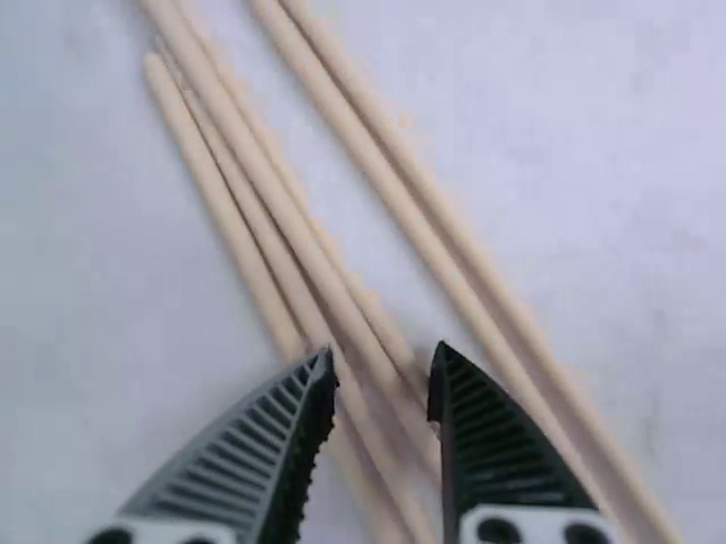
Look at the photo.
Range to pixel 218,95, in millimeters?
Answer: I'd estimate 142 millimetres.
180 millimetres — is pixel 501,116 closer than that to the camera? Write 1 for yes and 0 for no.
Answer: 1
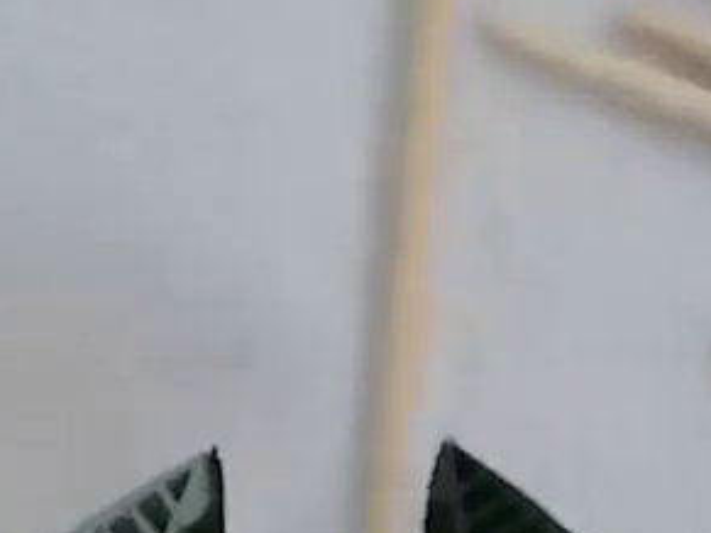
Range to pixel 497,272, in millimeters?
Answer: I'd estimate 169 millimetres.
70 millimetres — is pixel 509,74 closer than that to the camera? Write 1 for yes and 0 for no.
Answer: 0
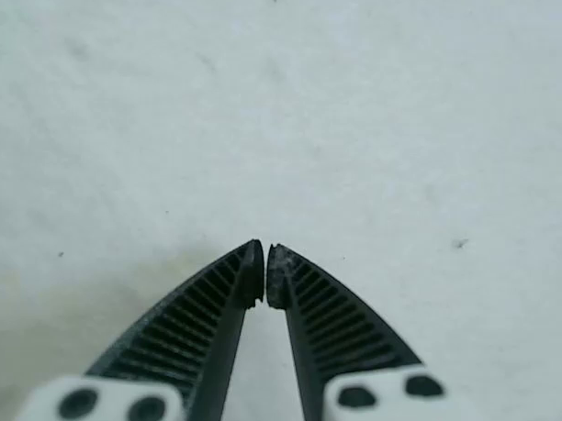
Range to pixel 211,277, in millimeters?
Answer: I'd estimate 115 millimetres.
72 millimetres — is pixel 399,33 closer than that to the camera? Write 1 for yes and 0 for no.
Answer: 0
